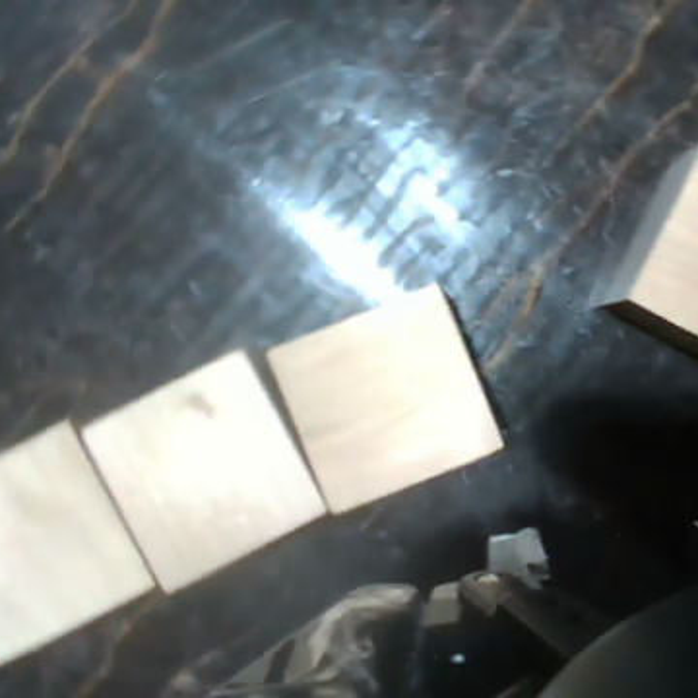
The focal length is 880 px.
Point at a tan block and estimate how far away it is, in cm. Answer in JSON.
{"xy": [206, 475], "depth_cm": 23.3}
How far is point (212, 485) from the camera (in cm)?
23.3
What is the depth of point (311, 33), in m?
0.278
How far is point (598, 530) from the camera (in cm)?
28.4
